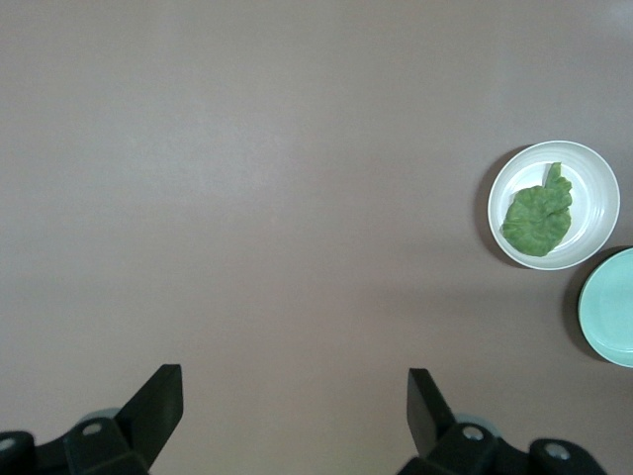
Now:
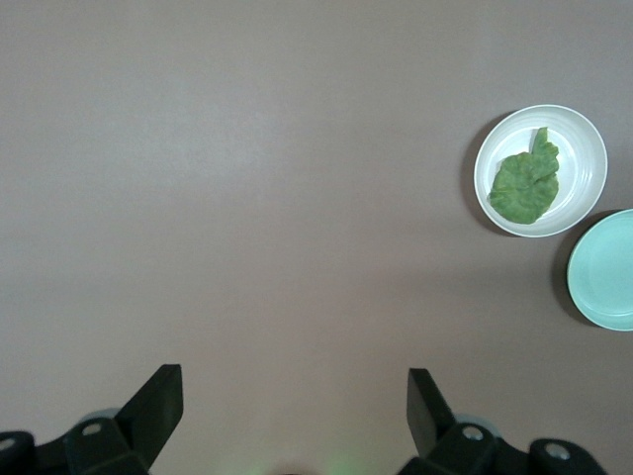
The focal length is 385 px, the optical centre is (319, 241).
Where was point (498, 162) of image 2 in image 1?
[512, 194]
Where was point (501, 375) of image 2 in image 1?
[509, 408]
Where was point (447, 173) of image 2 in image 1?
[461, 203]
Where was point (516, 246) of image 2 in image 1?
[527, 278]
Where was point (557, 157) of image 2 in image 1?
[570, 192]
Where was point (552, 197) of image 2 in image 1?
[564, 231]
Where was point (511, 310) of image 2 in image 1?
[521, 342]
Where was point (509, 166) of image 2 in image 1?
[523, 199]
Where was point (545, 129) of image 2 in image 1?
[559, 164]
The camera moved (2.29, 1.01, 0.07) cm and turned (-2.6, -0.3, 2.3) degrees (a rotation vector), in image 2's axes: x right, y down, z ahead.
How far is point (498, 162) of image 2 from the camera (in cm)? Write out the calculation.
In image 1: (512, 194)
Lens distortion: small
With the camera's turn undone = (512, 194) rotated by (2.6, 0.3, -2.3) degrees = (513, 168)
Parallax in x = 513 - 498 = 15 px
Pixels from centre = 513 - 319 = 194 px
Depth = (focal length * move right - pixels from centre * move ahead) / parallax = (385 * 2.29 - 194 * 0.07) / 15 = (881.65 - 13.58) / 15 = 868.07 / 15 = 57.9 cm
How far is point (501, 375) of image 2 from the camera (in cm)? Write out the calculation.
In image 1: (509, 408)
Lens distortion: small
With the camera's turn undone = (509, 408) rotated by (2.6, 0.3, -2.3) degrees = (514, 380)
Parallax in x = 514 - 501 = 13 px
Pixels from centre = 514 - 319 = 195 px
Depth = (focal length * move right - pixels from centre * move ahead) / parallax = (385 * 2.29 - 195 * 0.07) / 13 = (881.65 - 13.65) / 13 = 868 / 13 = 66.8 cm
